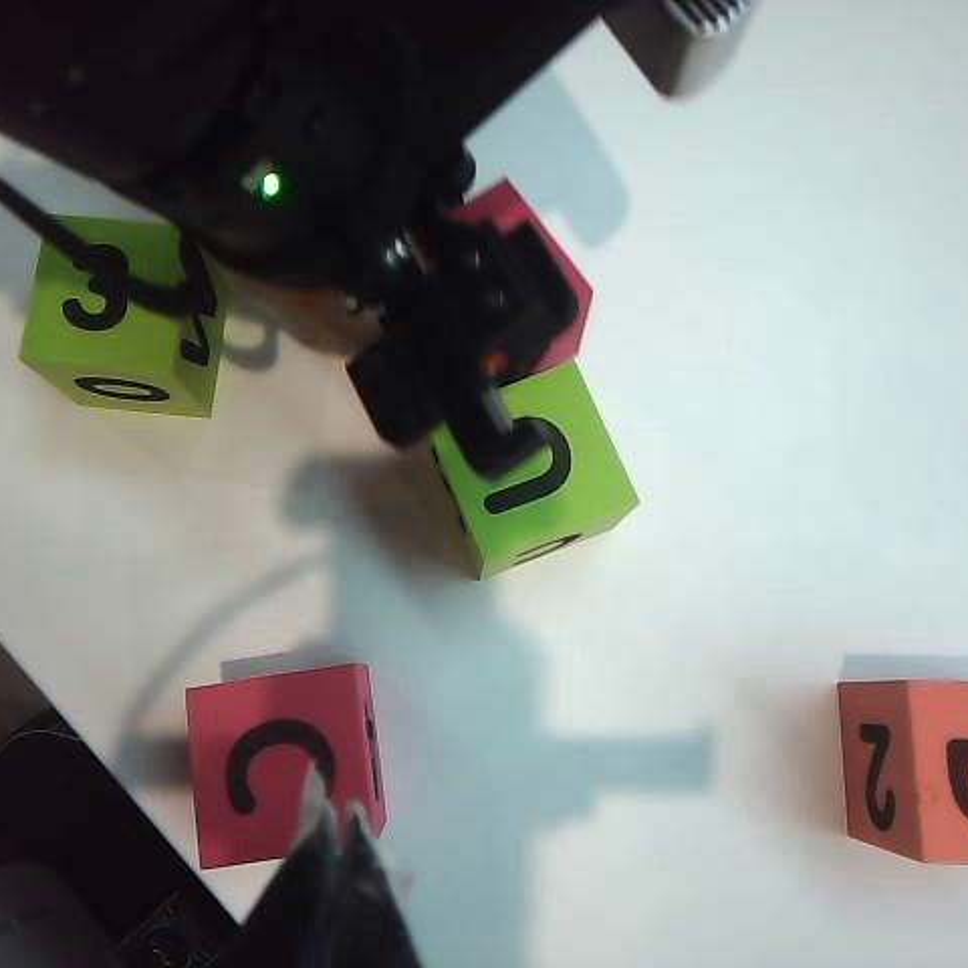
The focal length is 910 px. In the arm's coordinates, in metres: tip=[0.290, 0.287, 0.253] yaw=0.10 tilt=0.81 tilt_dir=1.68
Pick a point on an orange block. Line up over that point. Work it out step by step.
Orange block: at (946, 761)
Spot straight below the gripper: (411, 761)
Gap right in the picture ≈ 0.154 m
Gap up in the picture ≈ 0.005 m
Picture right, in the arm's axes = (cos(yaw), sin(yaw)) = (cos(0.10), sin(0.10)) = (0.995, 0.100)
Picture up, in the arm's axes = (-sin(yaw), cos(yaw)) = (-0.100, 0.995)
Move = gap right * picture right + gap up * picture up = 0.154 * (0.995, 0.100) + 0.005 * (-0.100, 0.995) = (0.153, 0.020) m
Target = tip + move = (0.290, 0.287) + (0.153, 0.020) = (0.443, 0.307) m
Length of the move = sqrt(0.153^2 + 0.020^2) = 0.154 m
Lined up before the move (within 0.02 m)? 0.154 >= 0.02, so no
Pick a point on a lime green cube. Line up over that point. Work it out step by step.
Lime green cube: at (569, 493)
Spot straight below the gripper: (411, 761)
Gap right in the picture ≈ 0.049 m
Gap up in the picture ≈ 0.080 m
Picture right, in the arm's axes = (cos(yaw), sin(yaw)) = (cos(0.10), sin(0.10)) = (0.995, 0.100)
Picture up, in the arm's axes = (-sin(yaw), cos(yaw)) = (-0.100, 0.995)
Move = gap right * picture right + gap up * picture up = 0.049 * (0.995, 0.100) + 0.080 * (-0.100, 0.995) = (0.041, 0.085) m
Target = tip + move = (0.290, 0.287) + (0.041, 0.085) = (0.331, 0.372) m
Length of the move = sqrt(0.041^2 + 0.085^2) = 0.094 m
Lined up before the move (within 0.02 m)? 0.094 >= 0.02, so no
